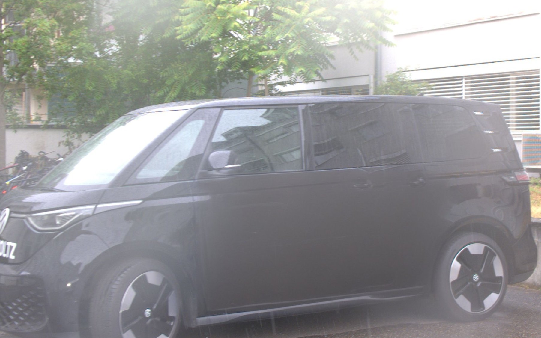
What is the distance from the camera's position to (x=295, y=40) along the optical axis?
1800 cm

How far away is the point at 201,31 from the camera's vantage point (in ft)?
60.9

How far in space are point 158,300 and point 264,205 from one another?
1.03m

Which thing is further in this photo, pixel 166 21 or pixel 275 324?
pixel 166 21

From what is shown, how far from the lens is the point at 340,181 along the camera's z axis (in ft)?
25.7

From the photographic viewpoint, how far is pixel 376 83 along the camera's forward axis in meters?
22.4

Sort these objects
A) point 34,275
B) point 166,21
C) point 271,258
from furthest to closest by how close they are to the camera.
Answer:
point 166,21 → point 271,258 → point 34,275

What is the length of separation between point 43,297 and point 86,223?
57cm

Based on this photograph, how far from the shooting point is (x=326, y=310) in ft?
25.4

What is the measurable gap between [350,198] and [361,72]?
603 inches

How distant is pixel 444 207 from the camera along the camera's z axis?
27.1ft

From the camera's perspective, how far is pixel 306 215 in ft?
25.2

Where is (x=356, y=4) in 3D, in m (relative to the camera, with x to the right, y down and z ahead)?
(1.55, -2.95, 18.47)

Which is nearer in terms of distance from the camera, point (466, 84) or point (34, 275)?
point (34, 275)

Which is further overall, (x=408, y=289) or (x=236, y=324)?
(x=408, y=289)

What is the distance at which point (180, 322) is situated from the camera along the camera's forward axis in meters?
7.30

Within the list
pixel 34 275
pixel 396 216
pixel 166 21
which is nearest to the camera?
pixel 34 275

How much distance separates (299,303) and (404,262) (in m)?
0.92

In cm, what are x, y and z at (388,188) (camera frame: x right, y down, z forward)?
(93, 15, 806)

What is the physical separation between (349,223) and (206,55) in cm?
1244

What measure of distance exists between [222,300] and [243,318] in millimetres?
207

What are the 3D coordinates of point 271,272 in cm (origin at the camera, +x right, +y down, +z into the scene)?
(1, 74, 747)

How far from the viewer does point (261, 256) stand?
746cm
